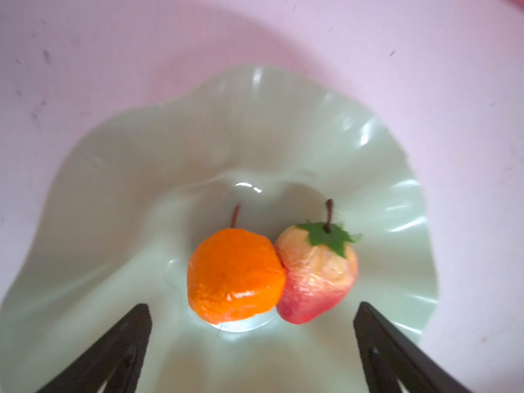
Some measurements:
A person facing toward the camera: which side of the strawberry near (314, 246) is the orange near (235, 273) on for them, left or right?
right
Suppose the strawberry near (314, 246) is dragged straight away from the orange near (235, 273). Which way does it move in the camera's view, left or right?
right
